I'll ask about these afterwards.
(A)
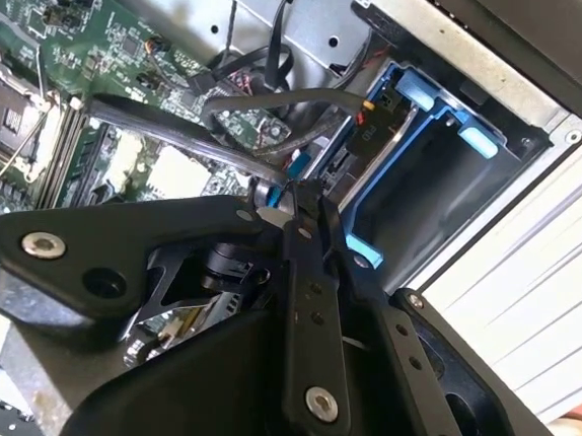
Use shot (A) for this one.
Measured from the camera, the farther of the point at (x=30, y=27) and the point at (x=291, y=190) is the point at (x=30, y=27).
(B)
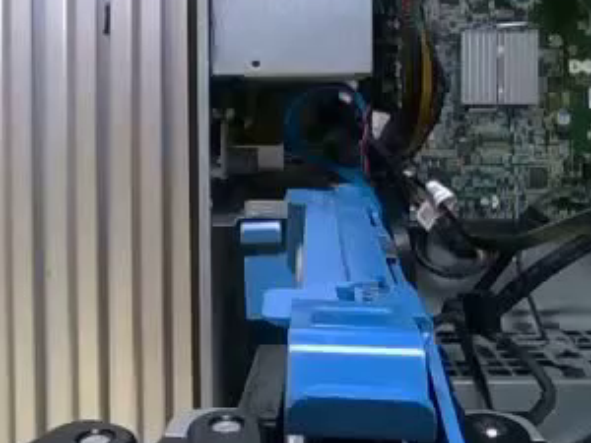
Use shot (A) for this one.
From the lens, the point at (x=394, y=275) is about 21 cm away.
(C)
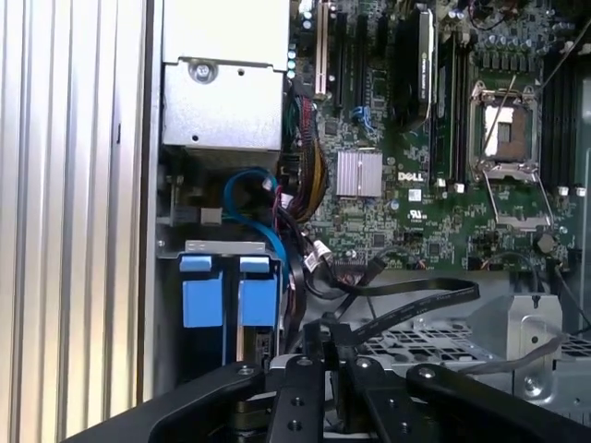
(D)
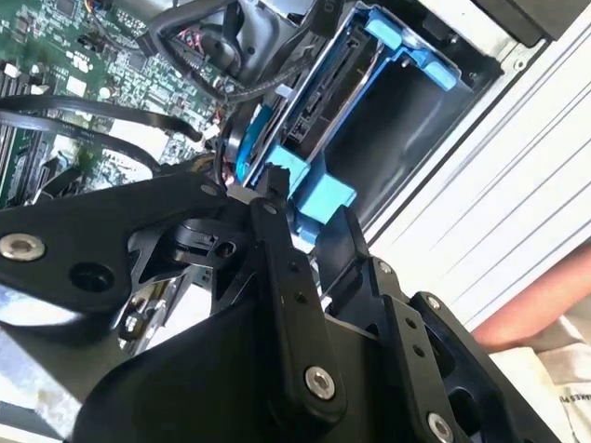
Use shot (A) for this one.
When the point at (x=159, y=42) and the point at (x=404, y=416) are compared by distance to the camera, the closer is the point at (x=404, y=416).
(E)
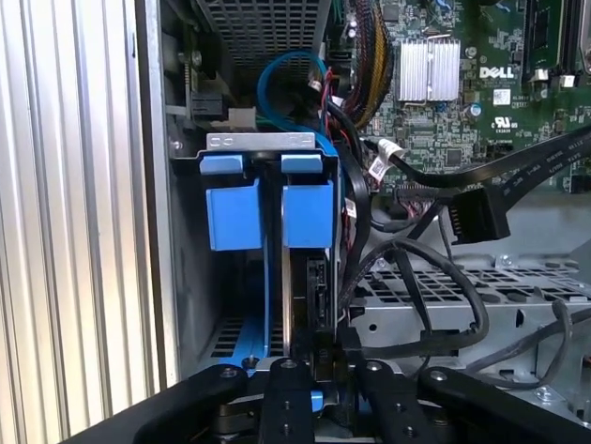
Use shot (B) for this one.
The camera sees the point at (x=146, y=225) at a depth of 47 cm.
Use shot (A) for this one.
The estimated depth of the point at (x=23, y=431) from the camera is 33 cm.
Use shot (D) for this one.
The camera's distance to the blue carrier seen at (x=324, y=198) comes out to 20 cm.
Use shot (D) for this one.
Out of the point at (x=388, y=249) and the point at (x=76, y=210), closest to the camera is the point at (x=76, y=210).
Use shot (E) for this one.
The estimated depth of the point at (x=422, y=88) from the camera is 27 cm.
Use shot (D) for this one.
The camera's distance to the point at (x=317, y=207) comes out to 20 cm.
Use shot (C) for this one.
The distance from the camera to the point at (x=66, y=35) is 34 cm.
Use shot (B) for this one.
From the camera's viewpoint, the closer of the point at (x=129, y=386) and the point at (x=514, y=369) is the point at (x=514, y=369).
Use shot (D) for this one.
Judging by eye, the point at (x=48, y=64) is 29 cm from the camera.
